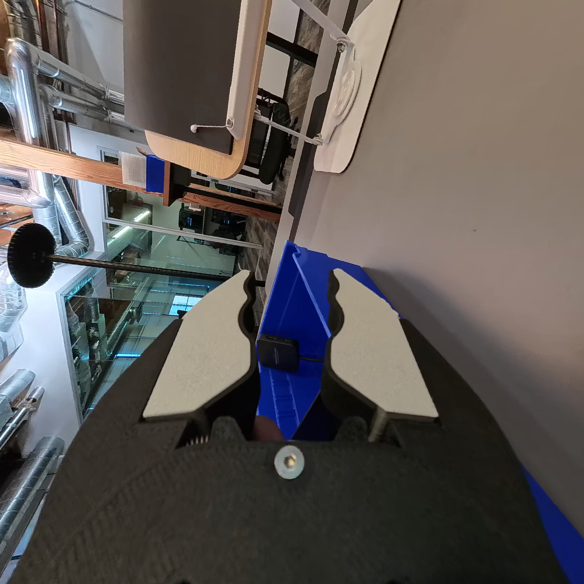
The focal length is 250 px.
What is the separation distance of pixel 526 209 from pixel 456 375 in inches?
5.95

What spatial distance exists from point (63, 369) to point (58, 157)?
2.598 metres

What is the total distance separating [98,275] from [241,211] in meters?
2.820

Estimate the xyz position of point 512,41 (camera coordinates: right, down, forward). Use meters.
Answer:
(0.156, -0.177, 0.173)

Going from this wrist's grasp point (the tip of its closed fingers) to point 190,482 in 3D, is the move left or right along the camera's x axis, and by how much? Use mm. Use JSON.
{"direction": "left", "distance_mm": 19}

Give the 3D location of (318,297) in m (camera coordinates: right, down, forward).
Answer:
(0.022, 0.004, 0.199)

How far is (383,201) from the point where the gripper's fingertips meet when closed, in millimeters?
206

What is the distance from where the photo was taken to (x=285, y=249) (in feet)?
0.949

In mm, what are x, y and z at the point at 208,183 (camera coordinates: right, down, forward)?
(-1654, -2150, 4871)

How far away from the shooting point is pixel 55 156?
2.154 m

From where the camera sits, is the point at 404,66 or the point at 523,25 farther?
the point at 404,66

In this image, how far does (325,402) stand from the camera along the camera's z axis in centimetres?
7.6

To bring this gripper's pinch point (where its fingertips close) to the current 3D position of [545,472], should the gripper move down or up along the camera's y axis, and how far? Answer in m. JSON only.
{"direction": "down", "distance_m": 0.108}

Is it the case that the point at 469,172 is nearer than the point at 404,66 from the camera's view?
Yes

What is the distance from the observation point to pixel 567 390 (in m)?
0.129

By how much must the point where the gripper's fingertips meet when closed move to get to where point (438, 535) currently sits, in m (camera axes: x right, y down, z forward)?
(0.024, 0.050, -0.103)

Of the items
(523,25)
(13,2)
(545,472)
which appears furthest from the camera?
(13,2)

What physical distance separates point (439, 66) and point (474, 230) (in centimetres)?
17.3

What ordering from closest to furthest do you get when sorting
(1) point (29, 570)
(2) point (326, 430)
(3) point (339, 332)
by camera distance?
(1) point (29, 570) → (3) point (339, 332) → (2) point (326, 430)

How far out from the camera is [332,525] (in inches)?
1.62

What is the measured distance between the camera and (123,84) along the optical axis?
343.8cm

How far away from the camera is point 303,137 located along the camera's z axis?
0.418 meters

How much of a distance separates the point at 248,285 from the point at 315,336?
10.95 inches

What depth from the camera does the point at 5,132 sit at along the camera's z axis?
2480 millimetres

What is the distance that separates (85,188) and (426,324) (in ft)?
14.798

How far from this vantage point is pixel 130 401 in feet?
0.210

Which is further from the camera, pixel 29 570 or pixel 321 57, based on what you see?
pixel 321 57
